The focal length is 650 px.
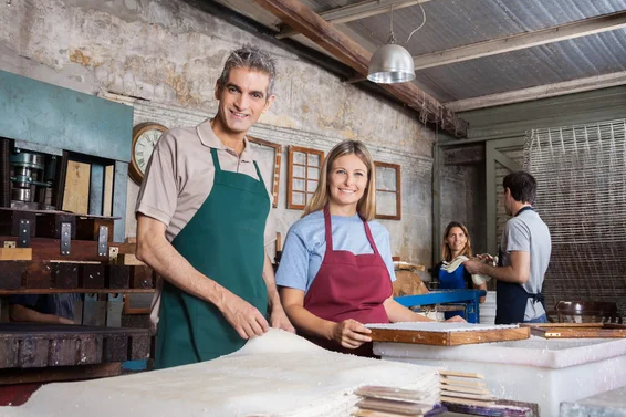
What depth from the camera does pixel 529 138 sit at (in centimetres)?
831

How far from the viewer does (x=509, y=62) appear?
8.94 meters

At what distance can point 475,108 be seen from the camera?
1039 centimetres

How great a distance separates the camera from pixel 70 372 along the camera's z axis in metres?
1.72

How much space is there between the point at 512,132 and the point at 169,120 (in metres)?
5.54

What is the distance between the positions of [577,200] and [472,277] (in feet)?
7.56

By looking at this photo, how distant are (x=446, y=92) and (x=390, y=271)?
8.04 meters

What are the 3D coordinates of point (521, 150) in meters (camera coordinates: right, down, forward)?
(3.34, -0.92, 10.50)

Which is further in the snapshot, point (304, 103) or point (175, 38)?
point (304, 103)

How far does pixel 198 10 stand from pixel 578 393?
6.91 metres

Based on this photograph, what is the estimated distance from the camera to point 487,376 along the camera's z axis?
4.93 ft

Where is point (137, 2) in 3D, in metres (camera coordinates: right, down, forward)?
(-1.87, -2.19, 6.96)

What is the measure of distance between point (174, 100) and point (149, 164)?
5.31 metres

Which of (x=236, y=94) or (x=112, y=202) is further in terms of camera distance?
(x=112, y=202)

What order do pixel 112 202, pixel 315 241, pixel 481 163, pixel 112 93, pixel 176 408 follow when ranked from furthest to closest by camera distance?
pixel 481 163 → pixel 112 93 → pixel 112 202 → pixel 315 241 → pixel 176 408

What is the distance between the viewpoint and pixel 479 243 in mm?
11107

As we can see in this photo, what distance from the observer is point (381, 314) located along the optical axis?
7.84 feet

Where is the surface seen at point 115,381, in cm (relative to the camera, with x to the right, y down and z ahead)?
(-31, 27, 101)

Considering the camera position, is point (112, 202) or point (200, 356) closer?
point (200, 356)

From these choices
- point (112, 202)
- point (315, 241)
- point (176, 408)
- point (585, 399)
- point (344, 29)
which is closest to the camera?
point (176, 408)

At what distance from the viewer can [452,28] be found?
7.87m

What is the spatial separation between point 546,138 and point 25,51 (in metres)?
5.97

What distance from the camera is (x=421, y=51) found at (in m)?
8.59
